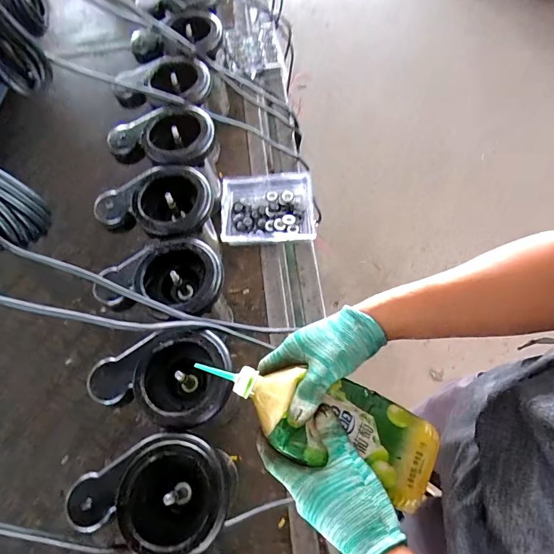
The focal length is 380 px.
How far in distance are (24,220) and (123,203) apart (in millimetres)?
197

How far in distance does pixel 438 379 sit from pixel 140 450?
46.24 inches

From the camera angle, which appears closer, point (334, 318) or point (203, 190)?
point (334, 318)

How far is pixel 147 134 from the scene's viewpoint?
607 mm

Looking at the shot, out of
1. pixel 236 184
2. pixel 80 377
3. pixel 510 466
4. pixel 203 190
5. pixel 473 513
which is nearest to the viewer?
pixel 510 466

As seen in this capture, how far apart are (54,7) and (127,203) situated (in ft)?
2.48

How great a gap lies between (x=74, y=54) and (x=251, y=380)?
1.04 m

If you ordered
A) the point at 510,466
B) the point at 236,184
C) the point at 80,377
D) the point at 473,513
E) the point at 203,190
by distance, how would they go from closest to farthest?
the point at 510,466
the point at 473,513
the point at 203,190
the point at 80,377
the point at 236,184

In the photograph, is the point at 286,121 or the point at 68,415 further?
the point at 286,121

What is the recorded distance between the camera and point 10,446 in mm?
598

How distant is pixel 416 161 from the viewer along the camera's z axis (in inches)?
67.51

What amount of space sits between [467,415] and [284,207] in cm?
45.5

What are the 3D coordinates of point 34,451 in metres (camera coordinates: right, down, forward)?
(-0.378, 0.273, 0.590)

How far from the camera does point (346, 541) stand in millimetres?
326

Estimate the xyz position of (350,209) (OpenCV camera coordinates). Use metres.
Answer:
(0.332, -0.304, 1.734)

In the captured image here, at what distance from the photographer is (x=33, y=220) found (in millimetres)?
380

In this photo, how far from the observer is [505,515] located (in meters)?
0.33

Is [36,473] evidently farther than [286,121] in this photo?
No

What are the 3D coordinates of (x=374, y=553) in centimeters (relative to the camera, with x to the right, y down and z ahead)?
(8.1, 23.0, 31.1)

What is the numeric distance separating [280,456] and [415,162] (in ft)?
5.29

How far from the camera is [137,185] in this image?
56.7cm

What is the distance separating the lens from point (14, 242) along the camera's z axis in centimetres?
36.7

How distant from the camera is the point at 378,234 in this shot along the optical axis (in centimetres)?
172.2
